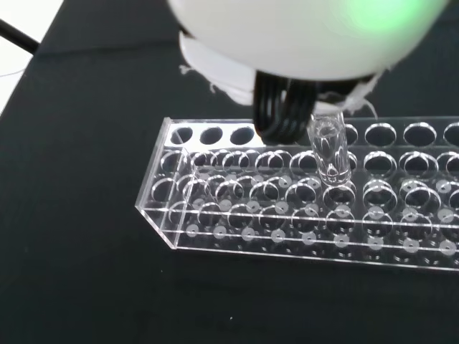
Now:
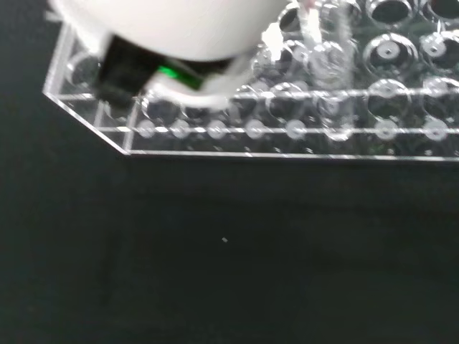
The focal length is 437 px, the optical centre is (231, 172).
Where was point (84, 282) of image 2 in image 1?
out of view
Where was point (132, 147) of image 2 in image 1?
[179, 244]
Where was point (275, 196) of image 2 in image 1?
[288, 288]
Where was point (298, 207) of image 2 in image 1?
[305, 298]
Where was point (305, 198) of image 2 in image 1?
[311, 291]
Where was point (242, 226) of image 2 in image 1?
[262, 310]
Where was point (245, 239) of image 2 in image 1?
[265, 321]
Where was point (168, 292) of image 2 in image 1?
out of view
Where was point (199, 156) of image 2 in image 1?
[231, 254]
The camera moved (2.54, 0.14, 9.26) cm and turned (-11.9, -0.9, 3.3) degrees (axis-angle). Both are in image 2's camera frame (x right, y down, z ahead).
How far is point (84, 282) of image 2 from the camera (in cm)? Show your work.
Same point in image 1: out of view, so can't triangulate
Estimated depth ~ 25.1 cm
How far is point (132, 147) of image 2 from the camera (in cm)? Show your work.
Same point in image 1: (179, 244)
Lens distortion: small
With the camera's turn undone = (179, 244) rotated by (11.9, 0.9, -3.3) degrees = (188, 155)
Shift in x = 188 - 132 = 56 px
Pixels from centre = 188 - 231 = -43 px
Depth = (focal length * move right - pixels from centre * move ahead) / shift = (437 * 2.54 - (-43) * 9.26) / 56 = (1109.98 - (-398.18)) / 56 = 1508.16 / 56 = 26.9 cm
